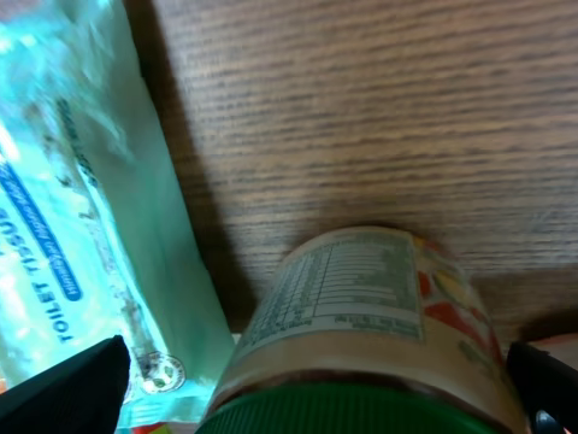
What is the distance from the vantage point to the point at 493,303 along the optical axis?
0.115 m

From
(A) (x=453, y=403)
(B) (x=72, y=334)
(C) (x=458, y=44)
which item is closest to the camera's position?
(A) (x=453, y=403)

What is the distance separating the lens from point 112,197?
10.1 cm

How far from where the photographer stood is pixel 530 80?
90 millimetres

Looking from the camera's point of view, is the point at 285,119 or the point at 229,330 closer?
the point at 285,119

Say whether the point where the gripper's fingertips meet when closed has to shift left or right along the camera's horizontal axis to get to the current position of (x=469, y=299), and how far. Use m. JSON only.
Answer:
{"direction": "right", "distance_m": 0.038}

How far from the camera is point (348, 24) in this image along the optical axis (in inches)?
3.79

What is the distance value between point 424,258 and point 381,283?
0.020 metres

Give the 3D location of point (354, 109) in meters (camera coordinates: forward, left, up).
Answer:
(0.103, -0.018, 0.029)

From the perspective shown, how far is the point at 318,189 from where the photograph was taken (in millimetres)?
114

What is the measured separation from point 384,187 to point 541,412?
2.51 inches

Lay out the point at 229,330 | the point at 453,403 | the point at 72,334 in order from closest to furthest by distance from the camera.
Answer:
the point at 453,403 < the point at 72,334 < the point at 229,330

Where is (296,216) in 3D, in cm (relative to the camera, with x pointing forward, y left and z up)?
(11.9, -0.3, 0.0)

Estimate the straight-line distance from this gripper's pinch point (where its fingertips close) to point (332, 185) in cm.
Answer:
4.8

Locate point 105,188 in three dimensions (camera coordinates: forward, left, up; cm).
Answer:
(10.0, 4.5, 0.7)

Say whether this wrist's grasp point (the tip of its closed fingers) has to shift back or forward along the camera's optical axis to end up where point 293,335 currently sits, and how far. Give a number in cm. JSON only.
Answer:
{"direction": "back", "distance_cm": 1.9}

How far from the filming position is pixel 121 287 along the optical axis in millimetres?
107

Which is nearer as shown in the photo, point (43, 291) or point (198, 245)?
point (43, 291)

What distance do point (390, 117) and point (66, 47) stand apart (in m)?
0.081

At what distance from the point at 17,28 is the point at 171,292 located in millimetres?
75

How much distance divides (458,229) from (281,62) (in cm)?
6.8

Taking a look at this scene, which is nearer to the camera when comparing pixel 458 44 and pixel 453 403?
pixel 453 403

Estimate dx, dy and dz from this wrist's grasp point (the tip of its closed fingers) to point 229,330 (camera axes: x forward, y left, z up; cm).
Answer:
(4.0, 2.6, -0.4)

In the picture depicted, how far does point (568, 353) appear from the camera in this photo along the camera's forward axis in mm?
103

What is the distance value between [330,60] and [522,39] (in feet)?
0.151

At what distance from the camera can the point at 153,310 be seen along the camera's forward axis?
4.32 inches

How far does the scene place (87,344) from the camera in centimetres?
11.4
